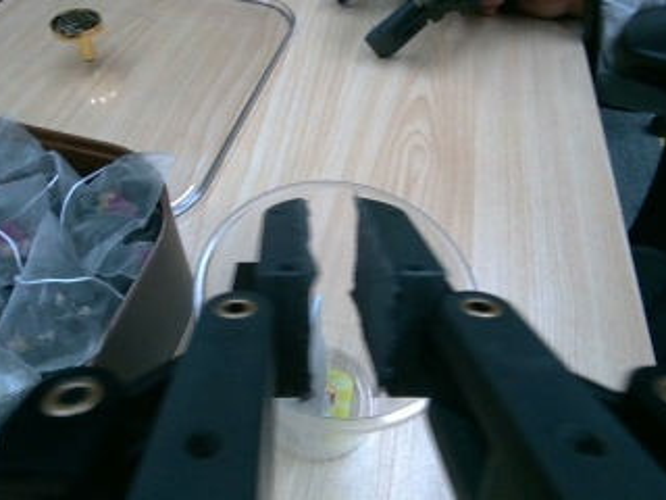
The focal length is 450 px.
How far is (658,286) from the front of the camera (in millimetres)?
324

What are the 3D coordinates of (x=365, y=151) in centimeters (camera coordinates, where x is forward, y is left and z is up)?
(28.1, -1.9, 6.1)

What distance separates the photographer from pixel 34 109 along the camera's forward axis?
0.280 meters

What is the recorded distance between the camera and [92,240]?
0.503 feet

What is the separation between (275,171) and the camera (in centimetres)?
26.5

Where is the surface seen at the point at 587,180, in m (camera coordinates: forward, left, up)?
(0.280, -0.151, 0.042)

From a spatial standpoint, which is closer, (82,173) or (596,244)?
(82,173)

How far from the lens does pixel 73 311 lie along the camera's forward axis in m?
0.141

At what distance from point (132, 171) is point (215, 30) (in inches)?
9.02

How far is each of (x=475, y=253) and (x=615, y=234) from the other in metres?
0.081

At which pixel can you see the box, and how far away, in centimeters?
[161,286], 16.6 centimeters

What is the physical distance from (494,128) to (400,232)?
0.765 ft

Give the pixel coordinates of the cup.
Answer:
[329, 436]

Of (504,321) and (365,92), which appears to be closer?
(504,321)

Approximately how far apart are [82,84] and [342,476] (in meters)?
0.295

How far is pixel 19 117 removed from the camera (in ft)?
0.902

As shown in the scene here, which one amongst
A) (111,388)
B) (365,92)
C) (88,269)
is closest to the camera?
(111,388)

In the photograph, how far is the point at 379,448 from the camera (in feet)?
0.597

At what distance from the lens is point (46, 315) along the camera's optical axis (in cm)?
13.8

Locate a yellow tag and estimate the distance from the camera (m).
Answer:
(338,386), 0.192 m
